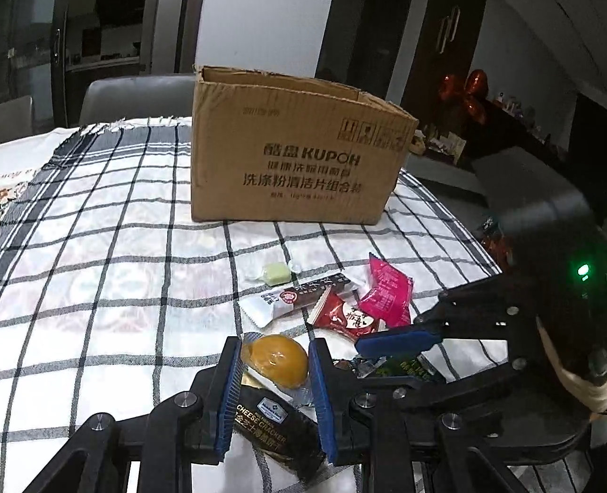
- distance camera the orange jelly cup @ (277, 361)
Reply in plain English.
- Maybe 4.4 inches.
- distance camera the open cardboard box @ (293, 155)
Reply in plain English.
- Maybe 10.8 inches.
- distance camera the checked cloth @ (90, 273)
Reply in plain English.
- Maybe 8.2 inches.
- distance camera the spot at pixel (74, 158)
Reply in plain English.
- Maybe 14.8 inches.
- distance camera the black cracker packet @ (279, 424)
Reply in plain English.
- Maybe 5.9 inches.
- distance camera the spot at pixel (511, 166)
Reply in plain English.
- Maybe 3.1 inches.
